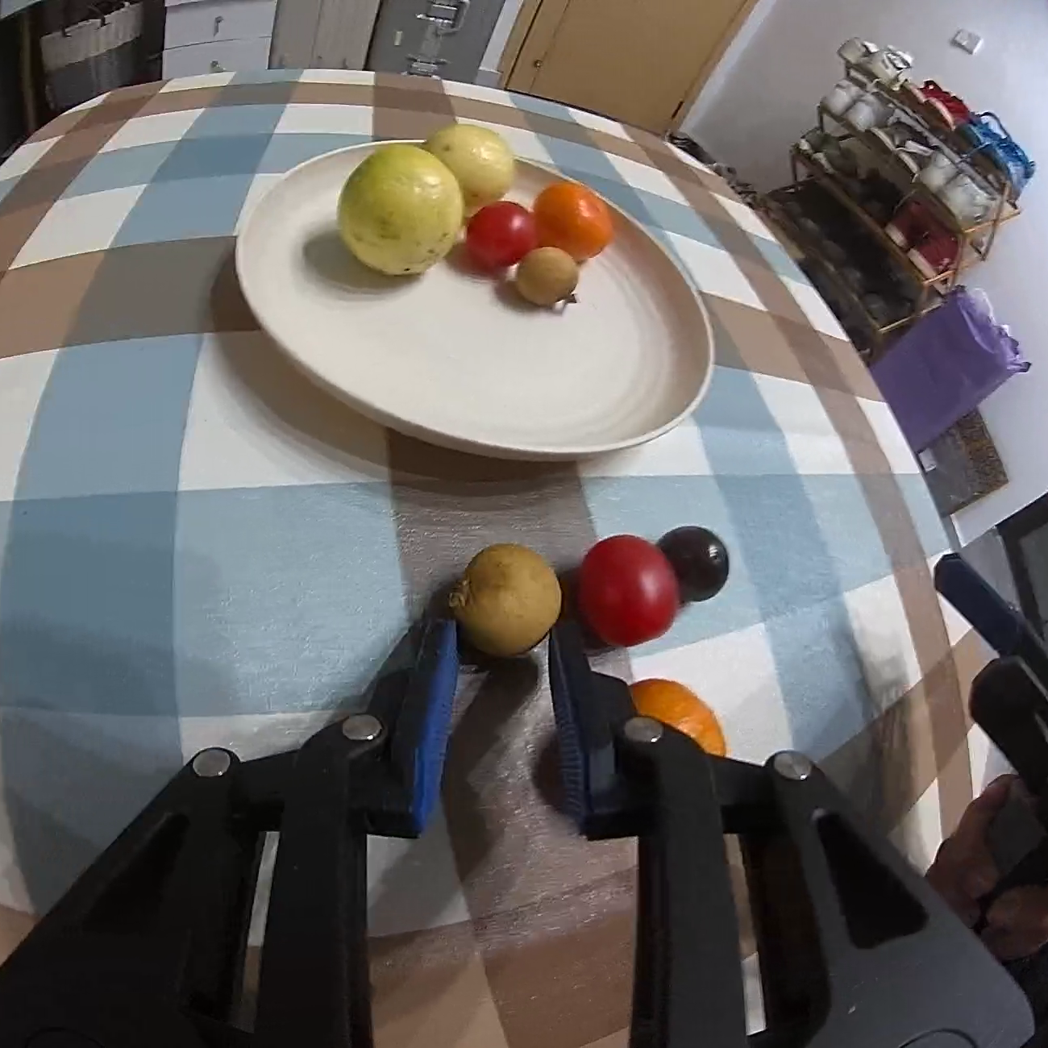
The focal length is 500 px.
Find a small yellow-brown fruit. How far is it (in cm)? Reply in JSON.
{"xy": [505, 602], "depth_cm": 11.9}
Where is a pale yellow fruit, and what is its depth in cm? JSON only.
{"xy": [402, 201], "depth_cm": 15.1}
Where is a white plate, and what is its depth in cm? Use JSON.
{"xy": [442, 355], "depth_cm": 17.8}
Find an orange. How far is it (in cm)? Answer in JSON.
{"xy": [662, 700], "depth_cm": 11.7}
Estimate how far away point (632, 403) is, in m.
0.193
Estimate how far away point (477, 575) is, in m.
0.123
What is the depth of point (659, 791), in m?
0.061
